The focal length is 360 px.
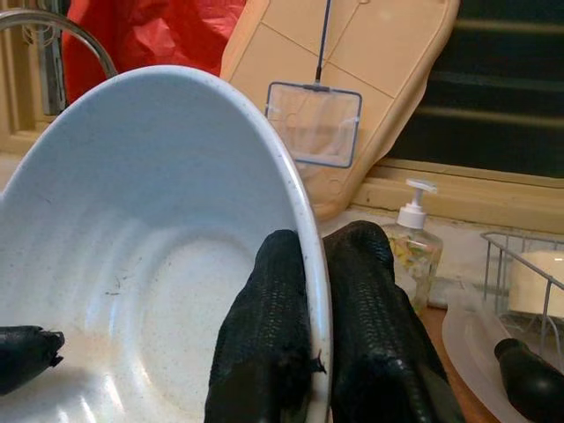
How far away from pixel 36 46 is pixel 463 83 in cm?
71.7

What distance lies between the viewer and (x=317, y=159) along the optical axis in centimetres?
48.2

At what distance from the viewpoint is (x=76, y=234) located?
16.5 centimetres

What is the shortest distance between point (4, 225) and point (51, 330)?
0.169 feet

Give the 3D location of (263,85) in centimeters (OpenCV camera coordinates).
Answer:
(-2.7, -18.2, 52.3)

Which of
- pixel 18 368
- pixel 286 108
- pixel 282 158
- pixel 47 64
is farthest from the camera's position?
pixel 47 64

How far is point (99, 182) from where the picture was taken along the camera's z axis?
0.159 metres

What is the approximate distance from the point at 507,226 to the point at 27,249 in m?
0.558

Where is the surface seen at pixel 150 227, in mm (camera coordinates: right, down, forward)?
(-61, 9, 165)

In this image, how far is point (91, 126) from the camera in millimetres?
141

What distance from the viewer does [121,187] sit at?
6.32 inches

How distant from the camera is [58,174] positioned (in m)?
0.154

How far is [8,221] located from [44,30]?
60.6 centimetres

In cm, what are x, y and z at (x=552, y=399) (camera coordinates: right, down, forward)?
(21.1, 14.8, 27.6)

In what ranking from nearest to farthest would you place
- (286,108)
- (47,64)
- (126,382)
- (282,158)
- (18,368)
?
(282,158) → (18,368) → (126,382) → (286,108) → (47,64)

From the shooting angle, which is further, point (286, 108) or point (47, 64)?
point (47, 64)

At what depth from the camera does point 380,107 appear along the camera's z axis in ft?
1.636

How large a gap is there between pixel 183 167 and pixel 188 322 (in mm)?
64

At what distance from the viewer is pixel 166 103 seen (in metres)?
0.121

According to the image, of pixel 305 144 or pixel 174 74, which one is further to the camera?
pixel 305 144

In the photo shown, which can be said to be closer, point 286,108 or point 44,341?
point 44,341

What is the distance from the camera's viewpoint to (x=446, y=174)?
0.558 m

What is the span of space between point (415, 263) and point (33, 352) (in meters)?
0.358
